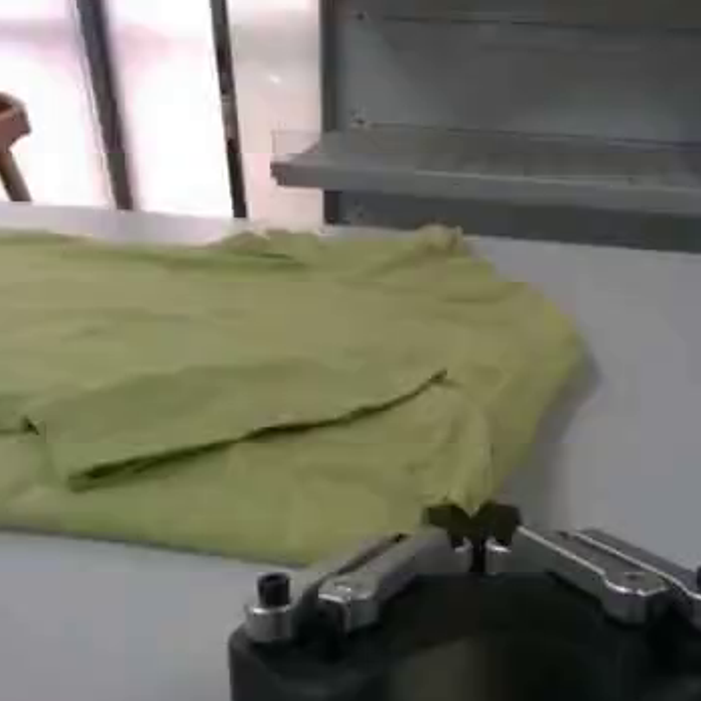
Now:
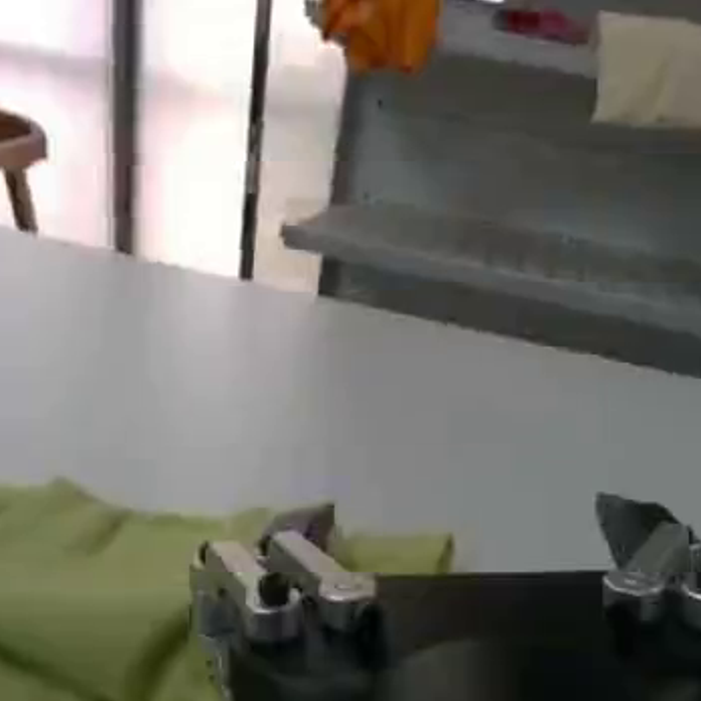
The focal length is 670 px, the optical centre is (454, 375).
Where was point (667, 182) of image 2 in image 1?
[682, 56]
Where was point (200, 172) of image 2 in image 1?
[188, 124]
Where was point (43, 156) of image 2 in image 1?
[26, 130]
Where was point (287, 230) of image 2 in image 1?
[278, 168]
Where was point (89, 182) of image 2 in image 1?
[80, 152]
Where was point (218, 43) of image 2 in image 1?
out of view
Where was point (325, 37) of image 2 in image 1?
out of view
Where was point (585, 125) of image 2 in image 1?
[584, 6]
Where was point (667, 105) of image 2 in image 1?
out of view
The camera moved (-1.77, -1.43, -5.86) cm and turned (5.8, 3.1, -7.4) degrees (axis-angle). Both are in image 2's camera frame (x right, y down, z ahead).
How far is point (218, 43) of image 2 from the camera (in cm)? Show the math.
In image 1: out of view, so can't triangulate
Depth by eye ≈ 166.9 cm
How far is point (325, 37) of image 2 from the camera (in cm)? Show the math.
In image 1: out of view, so can't triangulate
Depth by eye ≈ 107.0 cm
